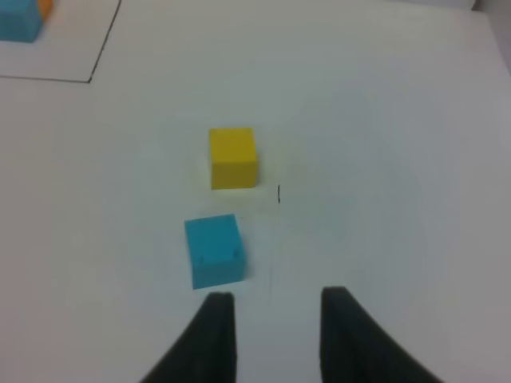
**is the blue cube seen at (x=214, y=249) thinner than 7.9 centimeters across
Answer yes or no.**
yes

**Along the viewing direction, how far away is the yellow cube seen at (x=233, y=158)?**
Around 42.0 centimeters.

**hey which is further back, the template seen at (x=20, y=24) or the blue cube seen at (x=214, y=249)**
It would be the template.

